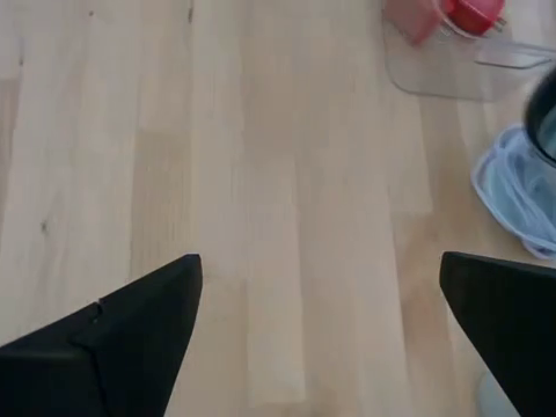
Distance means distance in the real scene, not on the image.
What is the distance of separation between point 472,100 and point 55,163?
1.378 feet

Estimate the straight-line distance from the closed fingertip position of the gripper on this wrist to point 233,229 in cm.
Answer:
22.6

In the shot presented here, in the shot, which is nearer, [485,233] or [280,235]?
[280,235]

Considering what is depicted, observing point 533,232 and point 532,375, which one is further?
point 533,232

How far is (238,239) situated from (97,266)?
11.3 cm

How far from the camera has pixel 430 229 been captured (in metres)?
0.365

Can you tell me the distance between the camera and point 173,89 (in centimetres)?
34.7

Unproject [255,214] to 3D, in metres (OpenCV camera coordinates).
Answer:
(-0.020, 0.006, 0.335)

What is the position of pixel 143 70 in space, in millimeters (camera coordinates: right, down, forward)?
(-123, -126, 346)

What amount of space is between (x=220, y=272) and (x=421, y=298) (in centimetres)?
18.6

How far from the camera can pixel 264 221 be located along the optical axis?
1.101 ft

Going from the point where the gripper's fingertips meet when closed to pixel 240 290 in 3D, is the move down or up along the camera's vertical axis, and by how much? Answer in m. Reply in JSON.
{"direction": "down", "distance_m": 0.050}

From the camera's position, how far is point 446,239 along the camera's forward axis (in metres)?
0.366

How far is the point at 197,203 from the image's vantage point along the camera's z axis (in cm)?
32.8

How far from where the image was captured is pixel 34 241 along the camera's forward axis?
0.297 meters

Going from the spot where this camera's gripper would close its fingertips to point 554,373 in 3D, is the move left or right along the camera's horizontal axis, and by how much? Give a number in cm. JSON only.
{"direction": "right", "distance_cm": 3.6}

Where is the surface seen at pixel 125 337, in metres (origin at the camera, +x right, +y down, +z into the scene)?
(-0.027, 0.023, 0.069)

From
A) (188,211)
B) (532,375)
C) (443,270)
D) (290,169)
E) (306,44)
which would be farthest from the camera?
(306,44)

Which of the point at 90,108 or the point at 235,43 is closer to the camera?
the point at 90,108

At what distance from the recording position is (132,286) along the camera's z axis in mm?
84

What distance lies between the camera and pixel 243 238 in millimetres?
329

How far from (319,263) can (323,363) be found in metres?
0.084

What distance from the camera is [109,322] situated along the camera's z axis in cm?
6.7

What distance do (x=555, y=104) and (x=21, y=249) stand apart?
438 millimetres

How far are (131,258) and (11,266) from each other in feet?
0.283

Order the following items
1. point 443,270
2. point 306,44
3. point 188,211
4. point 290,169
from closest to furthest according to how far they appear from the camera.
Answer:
point 443,270, point 188,211, point 290,169, point 306,44

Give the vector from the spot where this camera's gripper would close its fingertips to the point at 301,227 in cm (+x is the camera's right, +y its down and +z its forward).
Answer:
(0.8, -0.1, 23.2)
